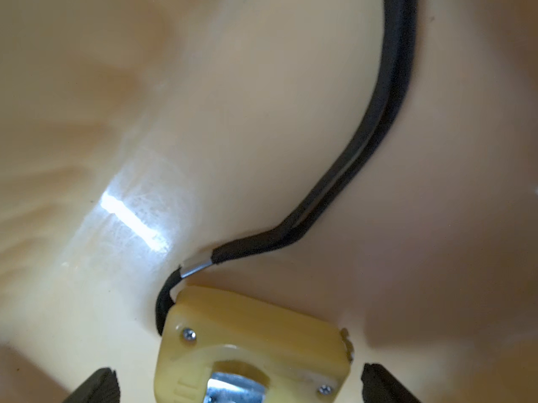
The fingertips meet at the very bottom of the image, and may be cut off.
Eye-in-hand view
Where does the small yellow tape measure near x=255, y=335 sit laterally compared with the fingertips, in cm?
right: 0.5 centimetres
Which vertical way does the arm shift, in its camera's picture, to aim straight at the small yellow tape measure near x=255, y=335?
up
